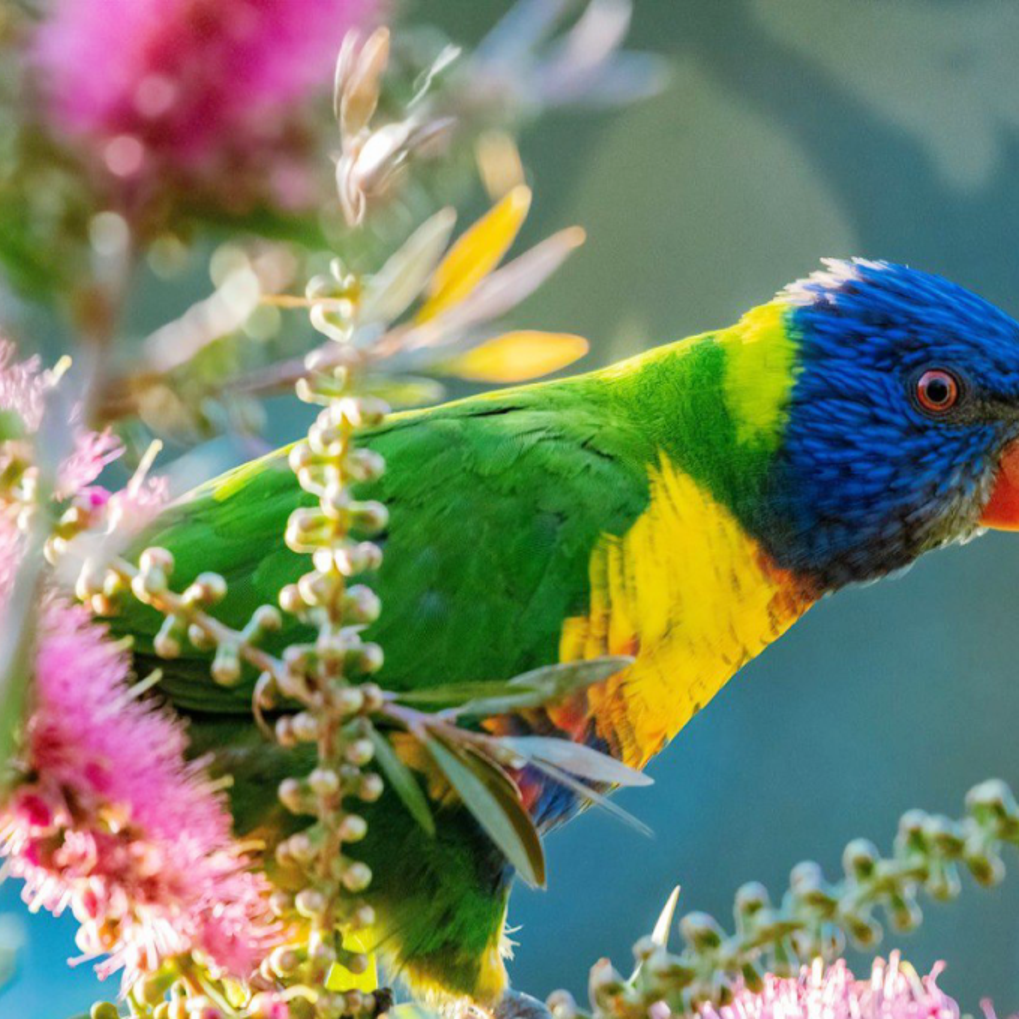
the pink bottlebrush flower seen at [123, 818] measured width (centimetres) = 4
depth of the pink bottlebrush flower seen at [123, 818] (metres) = 0.44
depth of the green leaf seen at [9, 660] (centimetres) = 39
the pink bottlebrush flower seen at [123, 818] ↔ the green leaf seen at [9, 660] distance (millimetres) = 59
